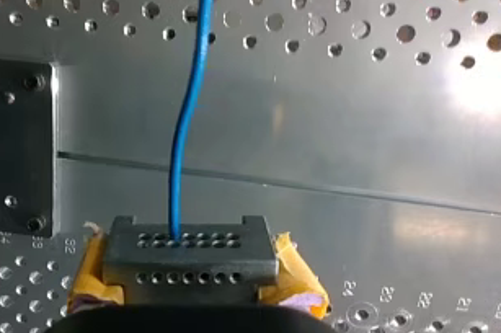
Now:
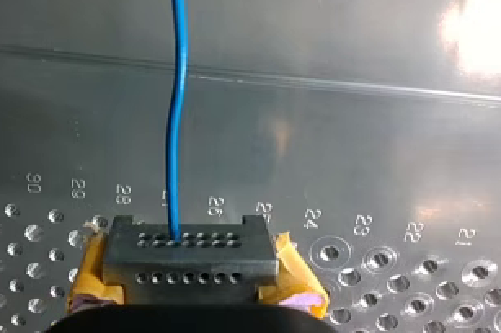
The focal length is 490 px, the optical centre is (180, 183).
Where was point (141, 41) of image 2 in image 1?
[226, 160]
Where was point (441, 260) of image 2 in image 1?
[445, 321]
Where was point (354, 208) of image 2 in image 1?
[380, 281]
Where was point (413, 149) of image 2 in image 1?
[423, 240]
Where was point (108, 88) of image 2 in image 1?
[199, 190]
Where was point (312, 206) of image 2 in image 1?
[348, 279]
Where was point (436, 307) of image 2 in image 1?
out of view
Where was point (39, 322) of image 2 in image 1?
out of view
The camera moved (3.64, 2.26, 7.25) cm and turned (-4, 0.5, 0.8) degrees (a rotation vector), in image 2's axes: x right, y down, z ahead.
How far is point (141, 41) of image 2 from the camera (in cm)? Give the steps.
In image 1: (226, 160)
Lens distortion: small
With the camera's turn undone = (226, 160) rotated by (4, -0.5, -0.8) degrees = (221, 125)
Shift in y = 125 - 41 = 84 px
Pixels from centre = 125 - 183 = -58 px
Depth = (focal length · move down - pixels from centre · move ahead) / shift = (490 · 2.26 - (-58) · 7.25) / 84 = (1107.4 - (-420.5)) / 84 = 1527.9 / 84 = 18.2 cm
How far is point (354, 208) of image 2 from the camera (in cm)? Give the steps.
In image 1: (380, 281)
Lens distortion: small
With the camera's turn undone = (380, 281) rotated by (4, -0.5, -0.8) degrees = (374, 243)
Shift in y = 243 - 208 = 35 px
Pixels from centre = 243 - 183 = 60 px
Depth = (focal length · move down - pixels from centre · move ahead) / shift = (490 · 2.26 - 60 · 7.25) / 35 = (1107.4 - 435) / 35 = 672.4 / 35 = 19.2 cm
